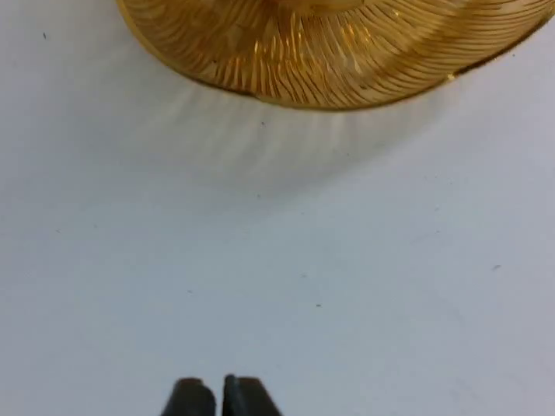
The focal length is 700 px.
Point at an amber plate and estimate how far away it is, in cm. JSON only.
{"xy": [345, 76], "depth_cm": 34.4}
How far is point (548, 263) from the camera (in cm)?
34.6
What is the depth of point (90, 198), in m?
0.373
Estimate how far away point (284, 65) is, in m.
0.350
